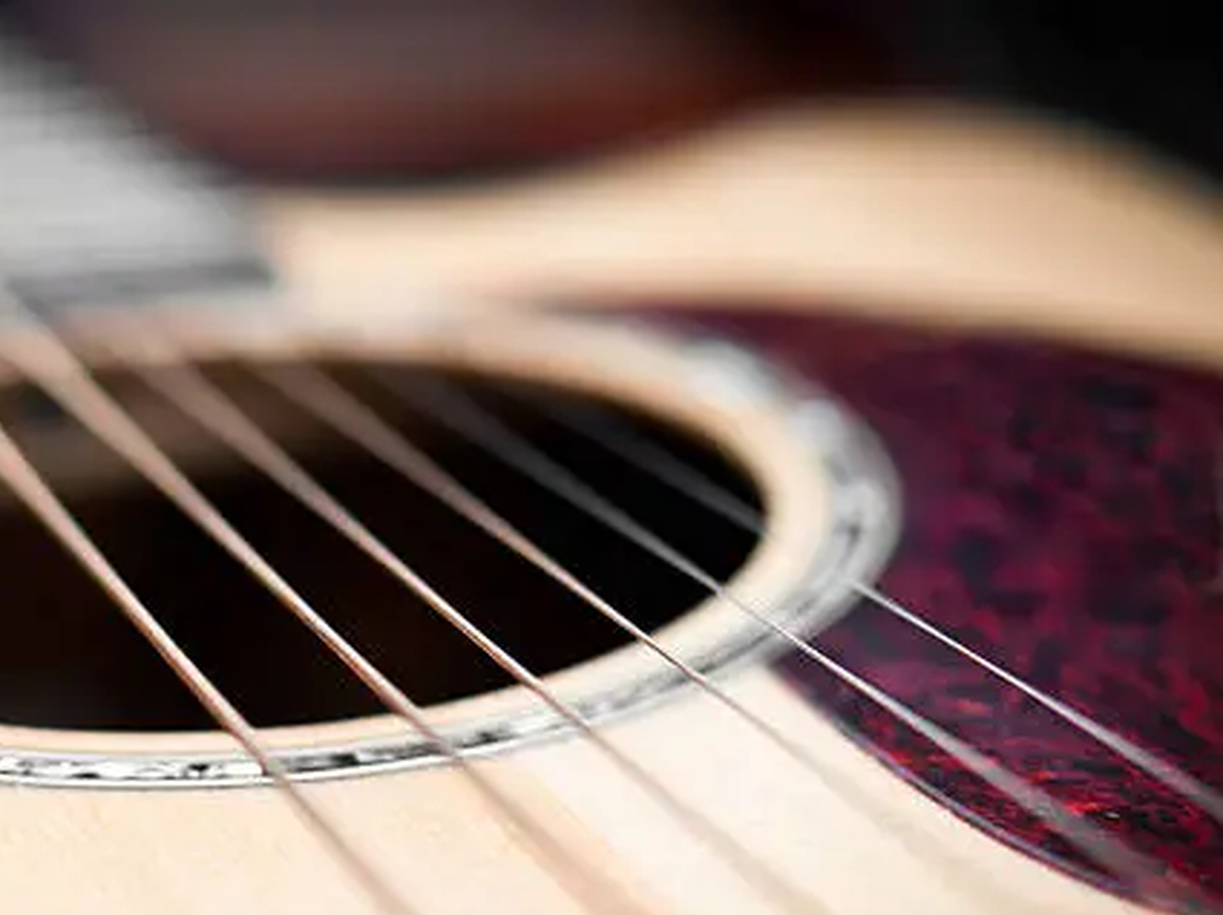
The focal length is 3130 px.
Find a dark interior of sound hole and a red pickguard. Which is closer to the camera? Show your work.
Dark interior of sound hole: pixel (64, 657), depth ≈ 31.2 cm
Red pickguard: pixel (1037, 579), depth ≈ 25.2 cm
Depths: 25.2 < 31.2
Closer: red pickguard
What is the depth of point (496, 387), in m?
0.31
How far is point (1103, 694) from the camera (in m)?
0.23
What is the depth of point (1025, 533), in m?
0.26
